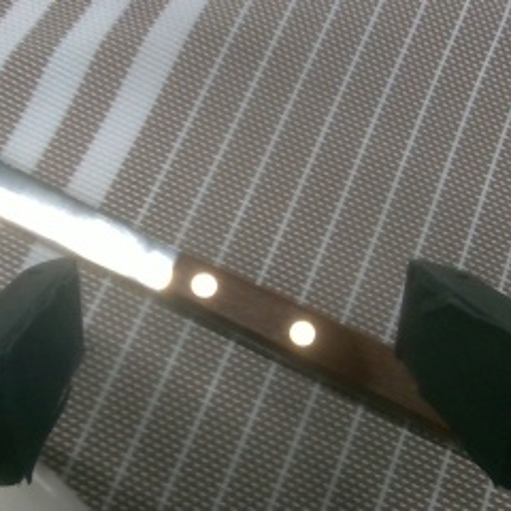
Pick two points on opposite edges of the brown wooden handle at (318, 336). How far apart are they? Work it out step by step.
True size ~ 1.6 cm
Edge pixels: (302, 371), (327, 318)
Size in pixels = sqrt((327 - 302)**2 + (371 - 318)**2) = 59 px
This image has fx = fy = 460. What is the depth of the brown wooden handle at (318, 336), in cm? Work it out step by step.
Distance from the camera = focal length * true size / size in pixels = 460 * 1.6 / 59 = 12.5 cm
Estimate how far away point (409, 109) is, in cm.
15.1
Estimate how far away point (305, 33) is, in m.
0.155
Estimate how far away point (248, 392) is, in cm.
13.0
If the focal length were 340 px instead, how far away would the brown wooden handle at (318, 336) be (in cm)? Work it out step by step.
Distance from the camera = focal length * true size / size in pixels = 340 * 1.6 / 59 = 9.2 cm
